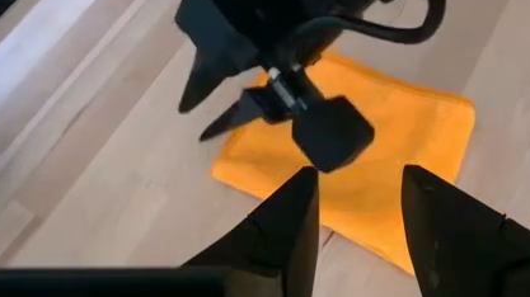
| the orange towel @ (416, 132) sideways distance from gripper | right: 7.8 cm |
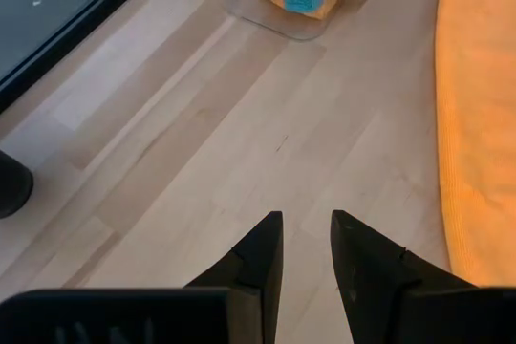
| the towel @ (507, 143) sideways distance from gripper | right: 23.6 cm |
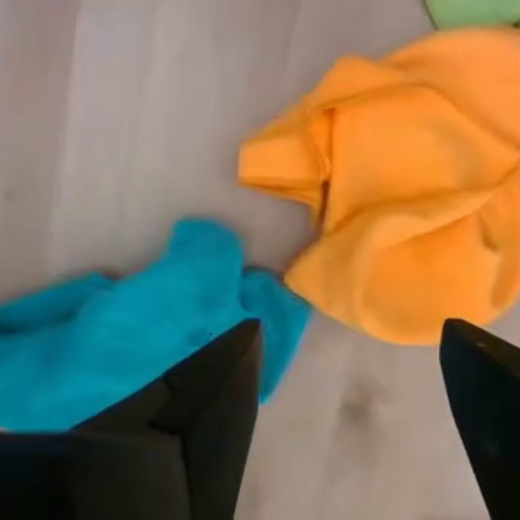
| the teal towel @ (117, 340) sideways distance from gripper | left: 12.9 cm |
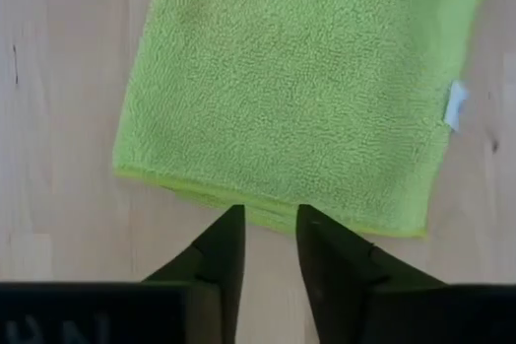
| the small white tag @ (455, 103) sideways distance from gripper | right: 9.5 cm |
